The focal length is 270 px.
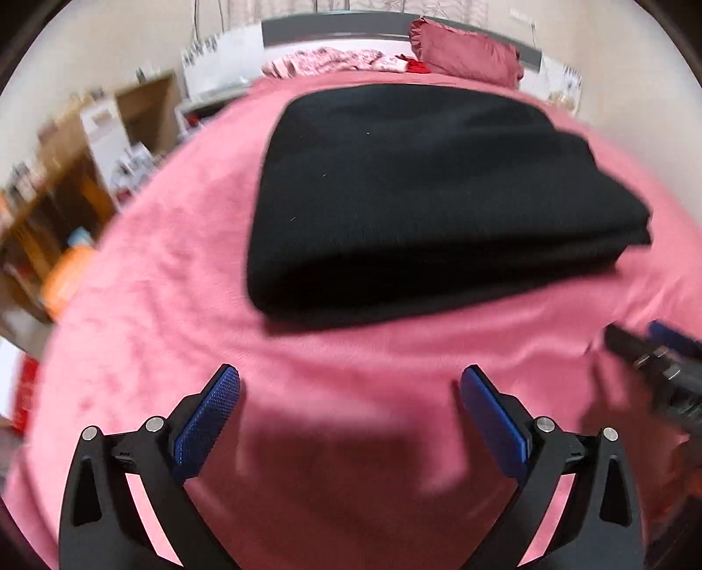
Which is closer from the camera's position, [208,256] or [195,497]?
[195,497]

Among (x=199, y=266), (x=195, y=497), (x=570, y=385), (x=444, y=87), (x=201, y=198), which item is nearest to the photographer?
(x=195, y=497)

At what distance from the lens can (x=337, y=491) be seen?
87 mm

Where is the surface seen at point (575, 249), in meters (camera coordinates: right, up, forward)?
(0.124, 0.024, 0.111)

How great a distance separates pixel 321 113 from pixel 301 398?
0.18 metres

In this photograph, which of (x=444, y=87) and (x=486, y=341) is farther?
(x=444, y=87)

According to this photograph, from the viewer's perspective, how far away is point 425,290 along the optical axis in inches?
4.98

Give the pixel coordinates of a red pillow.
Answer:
[465, 51]

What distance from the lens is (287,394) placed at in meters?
0.11

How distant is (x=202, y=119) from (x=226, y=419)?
71.20 inches

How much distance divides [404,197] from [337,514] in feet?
0.42

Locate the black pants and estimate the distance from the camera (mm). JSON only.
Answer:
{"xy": [430, 193], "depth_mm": 99}

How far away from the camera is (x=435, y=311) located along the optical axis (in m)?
0.13

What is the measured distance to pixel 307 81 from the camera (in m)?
0.71

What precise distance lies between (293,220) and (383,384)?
3.10 inches

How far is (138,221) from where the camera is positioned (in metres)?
0.22

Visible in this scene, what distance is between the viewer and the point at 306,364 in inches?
4.80

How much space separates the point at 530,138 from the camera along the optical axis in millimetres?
136

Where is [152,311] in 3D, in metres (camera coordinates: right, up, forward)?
(-0.131, -0.013, 0.143)
